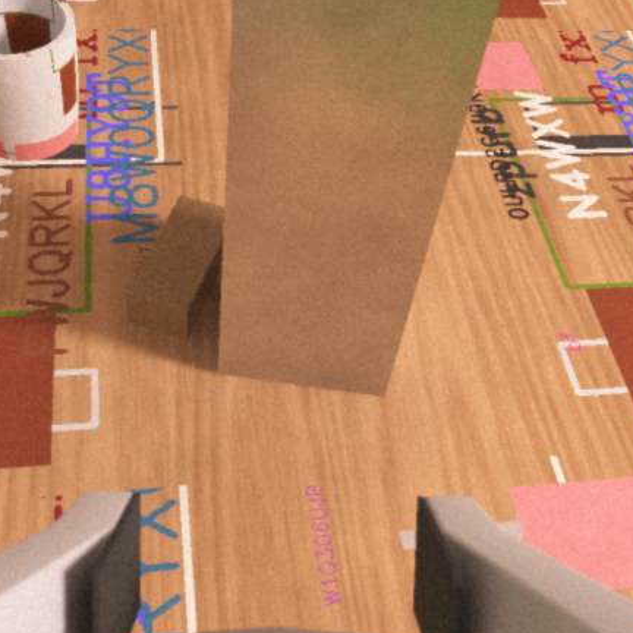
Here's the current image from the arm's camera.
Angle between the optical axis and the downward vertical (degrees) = 39
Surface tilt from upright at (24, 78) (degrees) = 2
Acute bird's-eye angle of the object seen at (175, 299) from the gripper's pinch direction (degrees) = 73
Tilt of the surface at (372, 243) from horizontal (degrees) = 90
